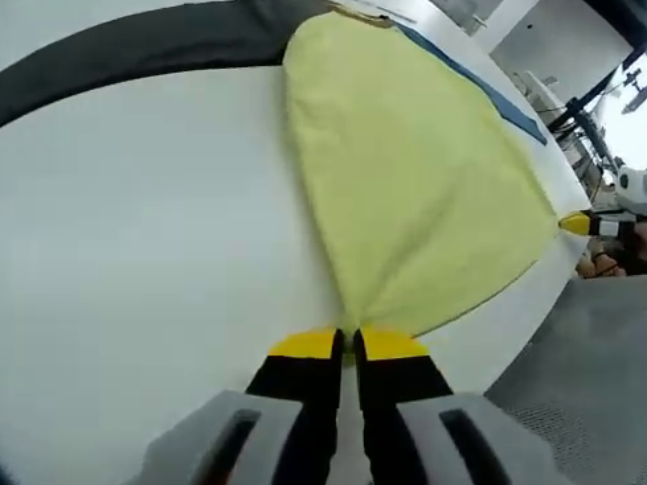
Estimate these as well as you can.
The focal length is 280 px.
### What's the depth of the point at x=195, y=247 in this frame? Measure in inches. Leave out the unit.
4.7

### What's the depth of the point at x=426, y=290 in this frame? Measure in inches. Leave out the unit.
6.3

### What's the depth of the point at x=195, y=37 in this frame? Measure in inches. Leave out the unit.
6.8

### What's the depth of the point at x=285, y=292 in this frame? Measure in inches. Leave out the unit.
5.1

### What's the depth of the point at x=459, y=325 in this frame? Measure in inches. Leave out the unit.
6.3

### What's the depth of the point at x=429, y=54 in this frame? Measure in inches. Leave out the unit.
13.5

